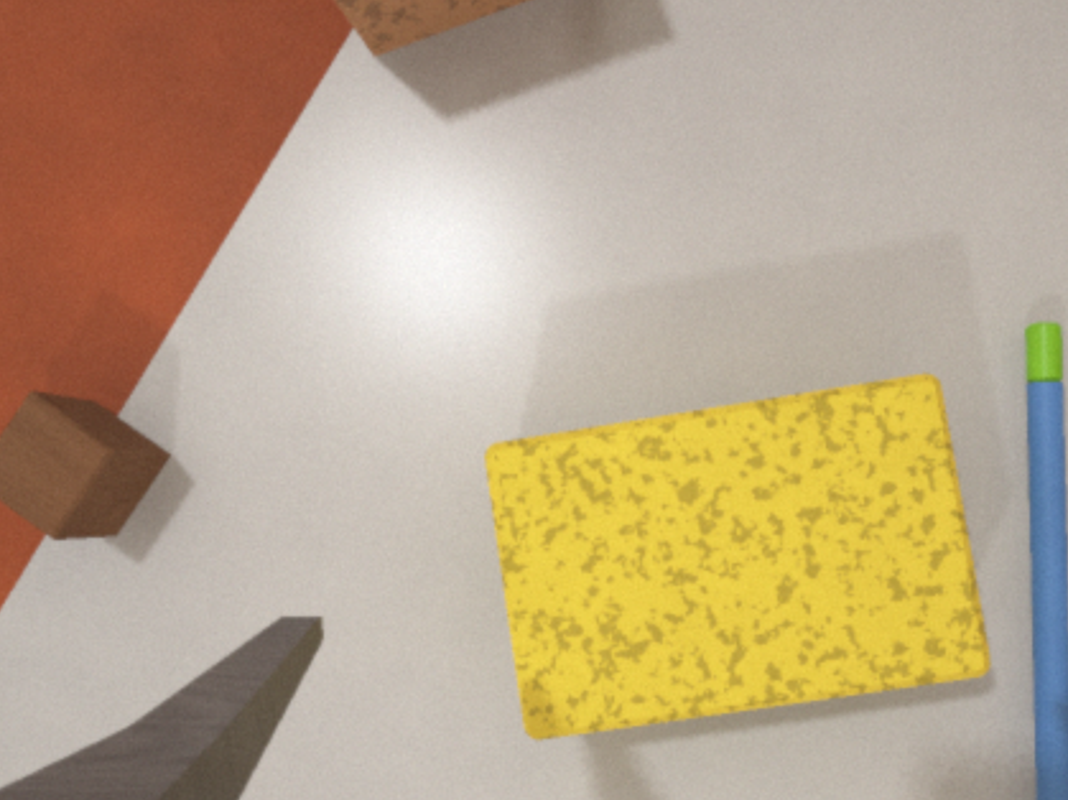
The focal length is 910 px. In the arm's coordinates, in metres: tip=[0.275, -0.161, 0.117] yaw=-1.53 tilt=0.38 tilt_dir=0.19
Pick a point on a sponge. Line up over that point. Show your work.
Sponge: pixel (735, 559)
Going straight down, the gripper lands at: (693, 588)
Error right in the image ~ 0.009 m
Error up in the image ~ 0.007 m
Image right, in the arm's axes = (cos(yaw), sin(yaw)) = (cos(-1.53), sin(-1.53)) = (0.041, -0.999)
Image up, in the arm's axes = (-sin(yaw), cos(yaw)) = (0.999, 0.041)
Move = error right * image right + error up * image up = 0.009 * (0.041, -0.999) + 0.007 * (0.999, 0.041) = (0.007, -0.009) m
Goal = tip + move = (0.275, -0.161) + (0.007, -0.009) = (0.282, -0.170) m
Length of the move = sqrt(0.007**2 + (-0.009)**2) = 0.011 m
Already lined up (within 0.02 m)? 0.011 < 0.02, so yes
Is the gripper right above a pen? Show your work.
Pen: pixel (1051, 617)
Going straight down, the gripper lands at: (693, 588)
Error right in the image ~ 0.086 m
Error up in the image ~ -0.008 m
Image right, in the arm's axes = (cos(yaw), sin(yaw)) = (cos(-1.53), sin(-1.53)) = (0.041, -0.999)
Image up, in the arm's axes = (-sin(yaw), cos(yaw)) = (0.999, 0.041)
Move = error right * image right + error up * image up = 0.086 * (0.041, -0.999) + (-0.008) * (0.999, 0.041) = (-0.004, -0.086) m
Goal = tip + move = (0.275, -0.161) + (-0.004, -0.086) = (0.271, -0.247) m
Length of the move = sqrt((-0.004)**2 + (-0.086)**2) = 0.086 m
Lined up (within 0.02 m)? 0.086 >= 0.02, so no
